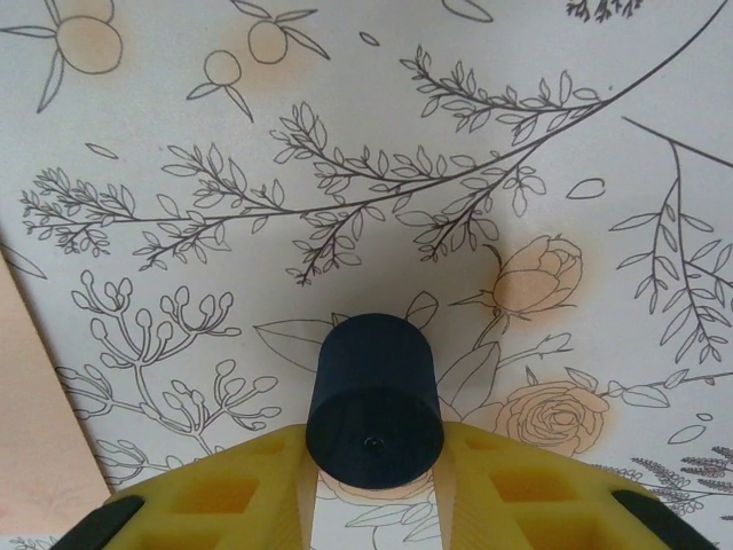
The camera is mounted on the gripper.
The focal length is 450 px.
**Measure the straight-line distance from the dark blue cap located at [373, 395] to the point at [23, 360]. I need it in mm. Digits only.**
83

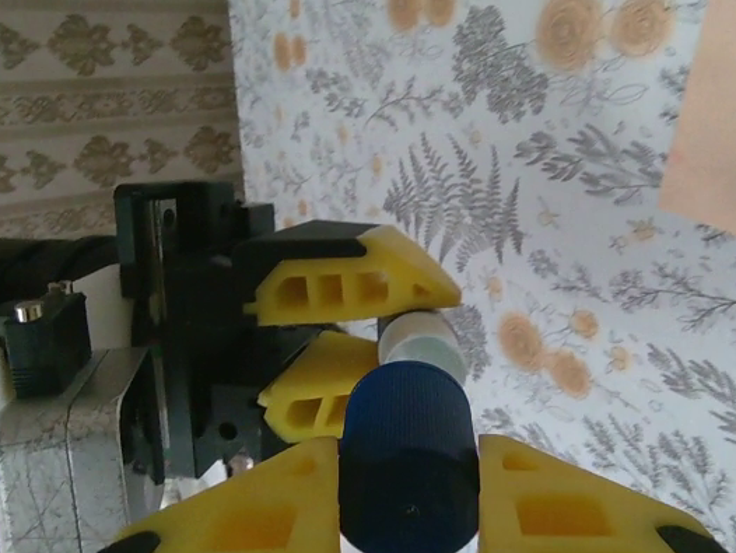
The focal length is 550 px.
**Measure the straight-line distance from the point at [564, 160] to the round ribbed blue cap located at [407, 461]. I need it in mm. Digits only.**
254

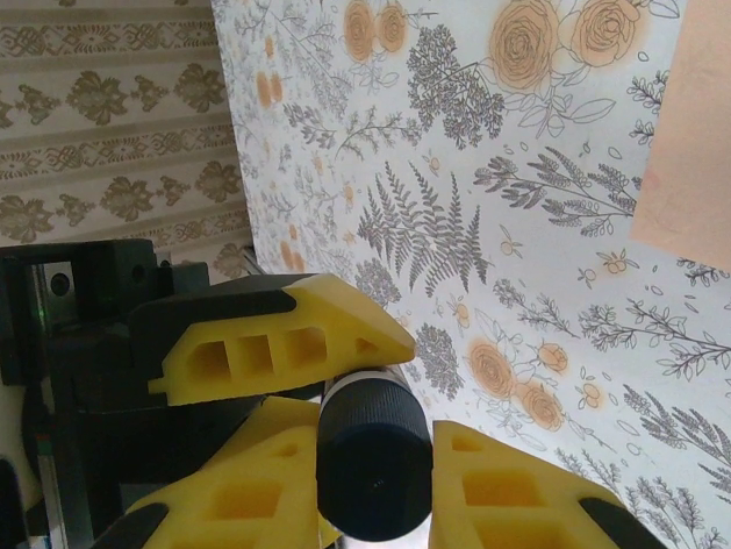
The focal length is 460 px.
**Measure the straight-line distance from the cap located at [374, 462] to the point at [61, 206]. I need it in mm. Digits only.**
705

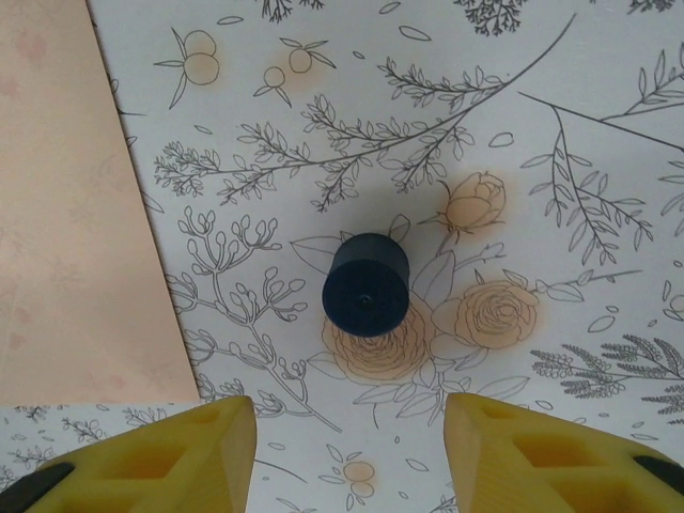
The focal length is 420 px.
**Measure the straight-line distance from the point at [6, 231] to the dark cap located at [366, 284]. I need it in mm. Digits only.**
134

